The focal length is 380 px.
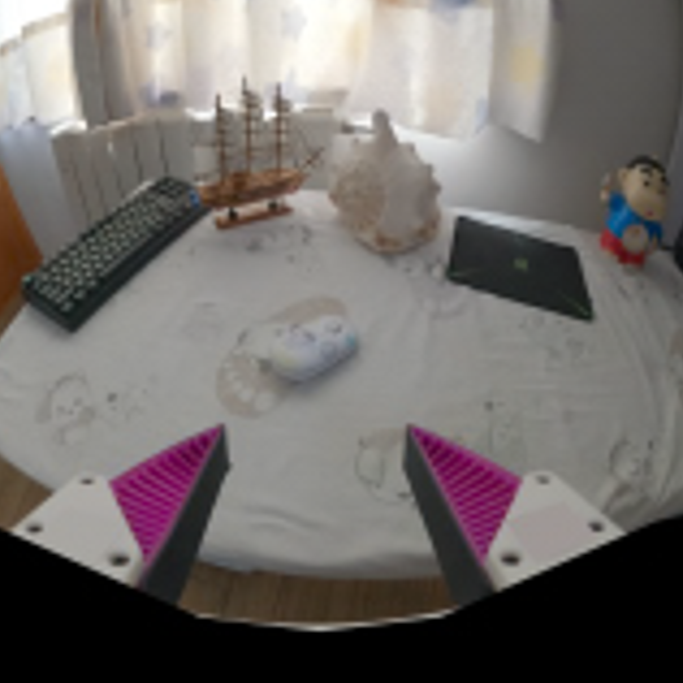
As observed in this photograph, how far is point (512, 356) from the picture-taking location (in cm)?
43.2

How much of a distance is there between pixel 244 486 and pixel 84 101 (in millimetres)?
881

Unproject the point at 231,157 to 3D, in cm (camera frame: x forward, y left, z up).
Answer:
(49.0, 16.1, 26.6)

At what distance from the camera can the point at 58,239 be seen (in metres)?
1.097

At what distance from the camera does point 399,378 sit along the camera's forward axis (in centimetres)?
40.4

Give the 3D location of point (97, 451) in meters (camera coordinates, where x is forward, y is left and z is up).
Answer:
(0.303, 0.234, -0.118)

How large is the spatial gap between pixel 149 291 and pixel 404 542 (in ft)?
1.397

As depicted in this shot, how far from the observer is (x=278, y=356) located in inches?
14.96

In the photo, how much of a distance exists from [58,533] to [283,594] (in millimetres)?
1050

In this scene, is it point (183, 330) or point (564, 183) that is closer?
point (183, 330)

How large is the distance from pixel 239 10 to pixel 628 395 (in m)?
0.985

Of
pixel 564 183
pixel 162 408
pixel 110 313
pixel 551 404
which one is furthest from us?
pixel 564 183

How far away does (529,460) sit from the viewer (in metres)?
0.340

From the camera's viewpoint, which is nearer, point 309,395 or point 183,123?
point 309,395

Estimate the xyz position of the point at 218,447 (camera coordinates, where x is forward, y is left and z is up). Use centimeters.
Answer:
(13.8, 4.7, -4.2)

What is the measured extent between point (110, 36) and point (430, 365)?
89.3cm

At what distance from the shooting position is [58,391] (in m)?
0.336

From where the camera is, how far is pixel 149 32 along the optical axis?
57.7 cm

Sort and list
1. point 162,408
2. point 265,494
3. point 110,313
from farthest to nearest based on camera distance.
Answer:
point 110,313
point 162,408
point 265,494

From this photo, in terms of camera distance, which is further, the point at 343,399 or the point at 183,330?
the point at 183,330

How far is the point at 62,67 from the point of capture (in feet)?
1.928

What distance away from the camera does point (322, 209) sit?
0.627 metres
